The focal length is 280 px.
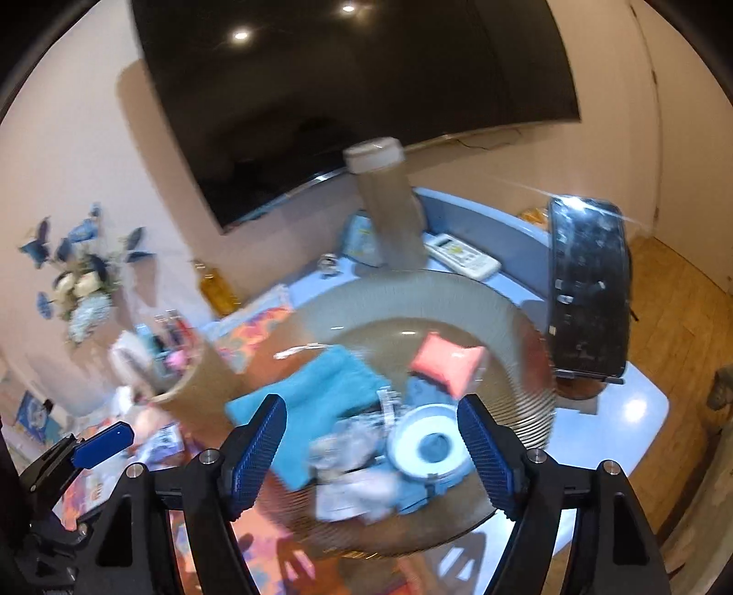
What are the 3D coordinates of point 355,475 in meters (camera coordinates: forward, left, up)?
(0.177, 0.010, -0.106)

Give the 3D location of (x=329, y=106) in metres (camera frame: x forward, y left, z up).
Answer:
(0.316, 0.058, 0.315)

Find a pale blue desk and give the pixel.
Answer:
(642, 407)

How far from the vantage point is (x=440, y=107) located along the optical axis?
371mm

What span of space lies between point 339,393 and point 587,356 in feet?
0.684

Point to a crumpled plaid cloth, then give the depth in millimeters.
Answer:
(352, 485), 171 millimeters

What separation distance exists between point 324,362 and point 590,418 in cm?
25.8

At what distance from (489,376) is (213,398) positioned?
10.21 inches

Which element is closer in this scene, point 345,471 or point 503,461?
point 503,461

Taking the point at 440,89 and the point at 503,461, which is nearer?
the point at 503,461

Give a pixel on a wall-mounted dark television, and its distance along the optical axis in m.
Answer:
[347,92], 0.311 m

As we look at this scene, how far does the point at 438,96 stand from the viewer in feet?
1.176

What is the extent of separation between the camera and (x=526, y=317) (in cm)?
21.1

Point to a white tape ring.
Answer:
[428,446]

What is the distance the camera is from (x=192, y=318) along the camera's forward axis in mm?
499

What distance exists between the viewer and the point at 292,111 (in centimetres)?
30.2

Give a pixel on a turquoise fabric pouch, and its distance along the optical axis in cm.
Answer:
(320,393), 23.9 cm

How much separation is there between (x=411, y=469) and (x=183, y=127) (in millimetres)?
473

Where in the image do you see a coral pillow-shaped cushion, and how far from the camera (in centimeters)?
(446, 363), 25.4 centimeters

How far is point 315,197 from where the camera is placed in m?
0.481

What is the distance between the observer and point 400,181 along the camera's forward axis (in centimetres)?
31.7

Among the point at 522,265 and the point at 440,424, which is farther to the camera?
the point at 522,265

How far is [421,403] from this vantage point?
25.2 cm
